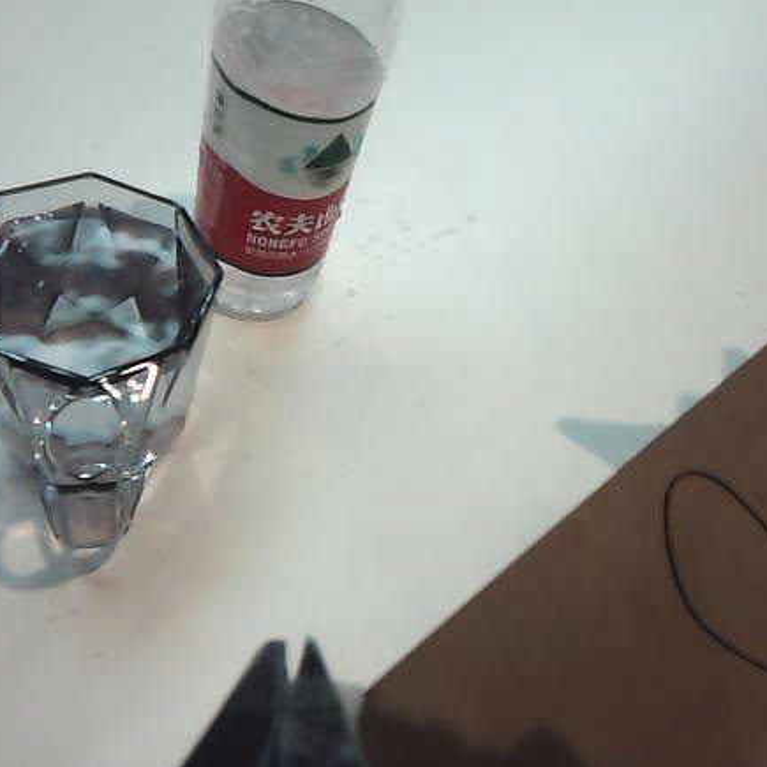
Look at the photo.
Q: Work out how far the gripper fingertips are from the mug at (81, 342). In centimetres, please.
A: Looks like 17.8 cm.
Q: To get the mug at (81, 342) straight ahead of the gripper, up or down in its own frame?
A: It's down.
